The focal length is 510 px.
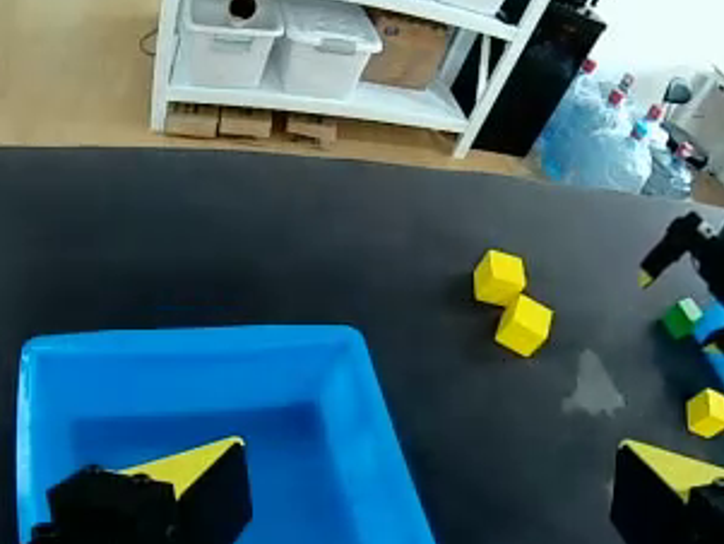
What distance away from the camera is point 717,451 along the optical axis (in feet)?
1.18

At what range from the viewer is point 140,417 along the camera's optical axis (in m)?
0.26

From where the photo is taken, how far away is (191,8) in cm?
127.2

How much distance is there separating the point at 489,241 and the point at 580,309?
0.345ft

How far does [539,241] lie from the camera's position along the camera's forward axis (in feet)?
1.56

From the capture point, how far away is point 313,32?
4.584 feet

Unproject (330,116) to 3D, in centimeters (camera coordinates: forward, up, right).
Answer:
(171.8, 54.0, -11.8)

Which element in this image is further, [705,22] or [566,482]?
[705,22]

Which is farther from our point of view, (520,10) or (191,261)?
(520,10)

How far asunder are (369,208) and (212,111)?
1307 mm

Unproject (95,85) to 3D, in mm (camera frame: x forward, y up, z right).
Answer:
(1563, 654, -985)

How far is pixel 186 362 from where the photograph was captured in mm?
231

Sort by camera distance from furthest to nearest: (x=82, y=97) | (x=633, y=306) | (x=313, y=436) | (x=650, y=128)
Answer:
(x=650, y=128) > (x=82, y=97) > (x=633, y=306) > (x=313, y=436)

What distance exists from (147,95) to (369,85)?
0.80 meters

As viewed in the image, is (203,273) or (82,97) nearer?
(203,273)

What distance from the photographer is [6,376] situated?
0.801ft

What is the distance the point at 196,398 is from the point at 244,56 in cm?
136.7

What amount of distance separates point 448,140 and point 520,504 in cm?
180.1

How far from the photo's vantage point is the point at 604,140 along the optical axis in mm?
1661

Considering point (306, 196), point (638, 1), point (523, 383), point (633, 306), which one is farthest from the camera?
point (638, 1)

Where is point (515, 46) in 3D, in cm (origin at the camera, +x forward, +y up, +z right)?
(154.4, 76.8, 50.6)

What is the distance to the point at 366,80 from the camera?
1.73 m

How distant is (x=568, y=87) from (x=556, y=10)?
0.35 m
